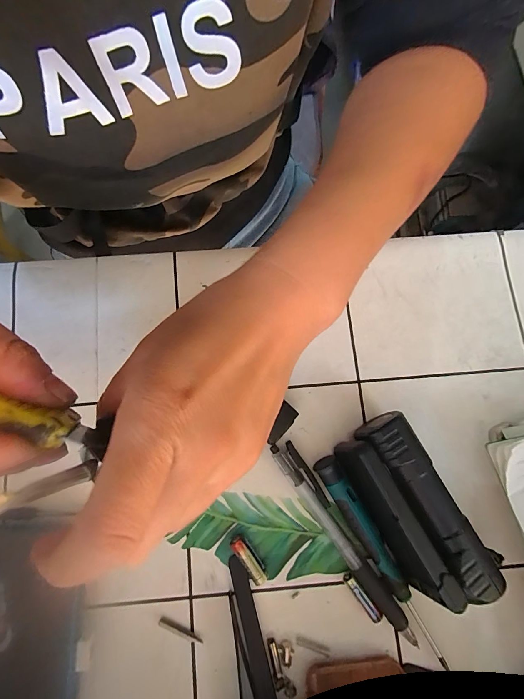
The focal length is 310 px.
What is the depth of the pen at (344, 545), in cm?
19.2
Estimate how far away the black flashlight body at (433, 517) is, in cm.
18.5
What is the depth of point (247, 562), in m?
0.183
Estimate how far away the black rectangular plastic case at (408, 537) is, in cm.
17.6
